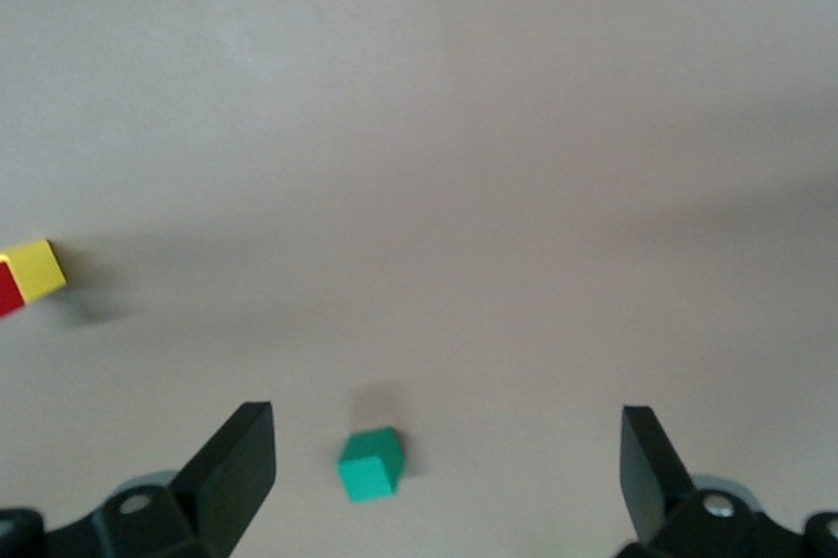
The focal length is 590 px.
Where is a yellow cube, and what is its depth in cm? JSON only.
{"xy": [37, 266], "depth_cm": 57.7}
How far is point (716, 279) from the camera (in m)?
0.56
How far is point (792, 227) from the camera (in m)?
0.54
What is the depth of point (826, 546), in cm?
9.3
